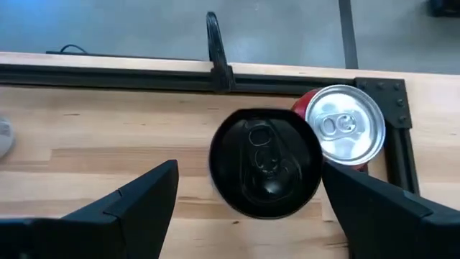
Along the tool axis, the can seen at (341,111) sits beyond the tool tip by 5.4 centimeters.
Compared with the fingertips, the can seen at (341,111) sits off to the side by 6.1 centimeters right.
